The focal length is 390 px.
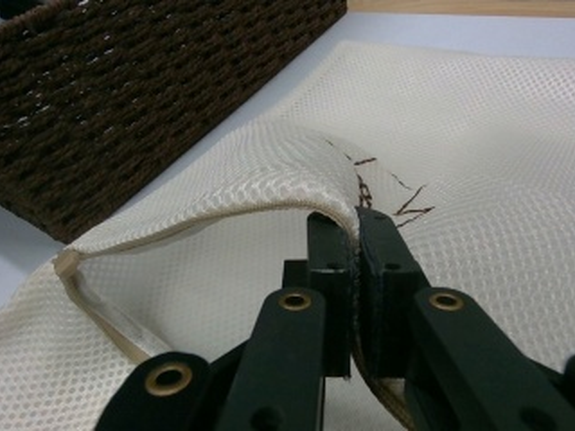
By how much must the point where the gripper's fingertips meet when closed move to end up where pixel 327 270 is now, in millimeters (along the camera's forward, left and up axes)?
(-33, 8, -2)

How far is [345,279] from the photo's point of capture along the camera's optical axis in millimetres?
78

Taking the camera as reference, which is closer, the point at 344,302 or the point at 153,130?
the point at 344,302

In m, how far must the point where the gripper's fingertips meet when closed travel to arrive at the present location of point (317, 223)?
0.02

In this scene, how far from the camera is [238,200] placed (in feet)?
0.32

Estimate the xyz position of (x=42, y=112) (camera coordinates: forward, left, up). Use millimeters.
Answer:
(224, 136, 57)

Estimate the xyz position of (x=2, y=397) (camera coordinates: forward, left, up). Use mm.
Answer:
(110, 77, -49)

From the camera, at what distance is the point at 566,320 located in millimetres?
115

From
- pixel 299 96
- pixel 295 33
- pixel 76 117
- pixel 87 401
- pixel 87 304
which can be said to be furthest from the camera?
pixel 295 33

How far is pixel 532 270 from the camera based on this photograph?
12.7cm

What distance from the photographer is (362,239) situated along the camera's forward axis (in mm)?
94

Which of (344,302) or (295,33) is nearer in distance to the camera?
(344,302)

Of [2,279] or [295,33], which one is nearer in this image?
[2,279]

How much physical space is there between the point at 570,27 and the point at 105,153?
1.249 feet

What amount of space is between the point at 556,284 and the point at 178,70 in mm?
260

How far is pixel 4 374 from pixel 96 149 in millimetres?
167

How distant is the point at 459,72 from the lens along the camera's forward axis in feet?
0.93

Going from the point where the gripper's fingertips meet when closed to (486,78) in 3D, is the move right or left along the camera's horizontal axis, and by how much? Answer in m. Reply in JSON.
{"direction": "right", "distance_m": 0.127}

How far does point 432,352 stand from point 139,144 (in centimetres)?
25.4

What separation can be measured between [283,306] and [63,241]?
0.23 m

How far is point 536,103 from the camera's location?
0.807 ft

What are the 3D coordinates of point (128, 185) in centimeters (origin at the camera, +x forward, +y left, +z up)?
(27.3, 10.8, 2.0)

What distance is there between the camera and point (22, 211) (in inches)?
10.39

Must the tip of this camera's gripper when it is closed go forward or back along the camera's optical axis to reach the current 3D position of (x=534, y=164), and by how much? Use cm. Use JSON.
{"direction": "forward", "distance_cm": 10.3}

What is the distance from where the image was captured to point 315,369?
0.06 m

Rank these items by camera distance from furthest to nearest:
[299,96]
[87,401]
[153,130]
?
[299,96], [153,130], [87,401]

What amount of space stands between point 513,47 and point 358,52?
12.8 cm
